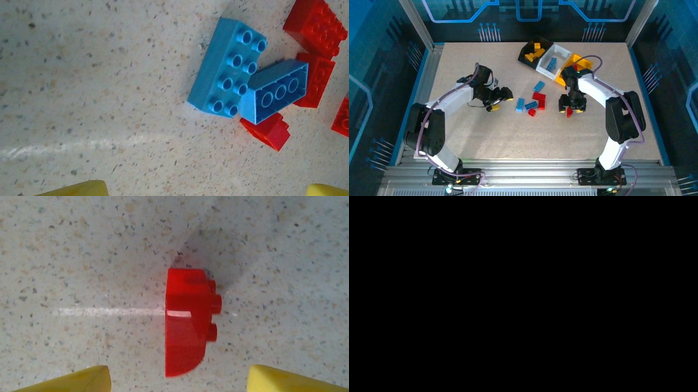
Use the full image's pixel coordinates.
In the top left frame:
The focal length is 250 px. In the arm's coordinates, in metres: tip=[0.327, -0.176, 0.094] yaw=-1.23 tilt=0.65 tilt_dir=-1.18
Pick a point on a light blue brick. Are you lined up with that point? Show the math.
Light blue brick: pixel (227, 68)
Spot straight below the gripper: (126, 114)
Gap right in the image ~ 0.064 m
Gap up in the image ~ 0.023 m
Image right, in the arm's axes = (cos(yaw), sin(yaw)) = (cos(-1.23), sin(-1.23)) = (0.334, -0.942)
Image up, in the arm's axes = (-sin(yaw), cos(yaw)) = (0.942, 0.334)
Move = gap right * image right + gap up * image up = 0.064 * (0.334, -0.942) + 0.023 * (0.942, 0.334) = (0.043, -0.053) m
New position = tip + move = (0.327, -0.176) + (0.043, -0.053) = (0.370, -0.229) m
Length of the move = sqrt(0.043**2 + (-0.053)**2) = 0.068 m
Lined up (within 0.02 m)? 0.068 >= 0.02, so no
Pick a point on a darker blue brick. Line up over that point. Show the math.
Darker blue brick: pixel (275, 90)
Spot straight below the gripper: (126, 114)
Gap right in the image ~ 0.112 m
Gap up in the image ~ -0.004 m
Image right, in the arm's axes = (cos(yaw), sin(yaw)) = (cos(-1.23), sin(-1.23)) = (0.334, -0.942)
Image up, in the arm's axes = (-sin(yaw), cos(yaw)) = (0.942, 0.334)
Move = gap right * image right + gap up * image up = 0.112 * (0.334, -0.942) + (-0.004) * (0.942, 0.334) = (0.034, -0.107) m
New position = tip + move = (0.327, -0.176) + (0.034, -0.107) = (0.361, -0.283) m
Length of the move = sqrt(0.034**2 + (-0.107)**2) = 0.112 m
Lined up to begin with (within 0.02 m)? 0.112 >= 0.02, so no
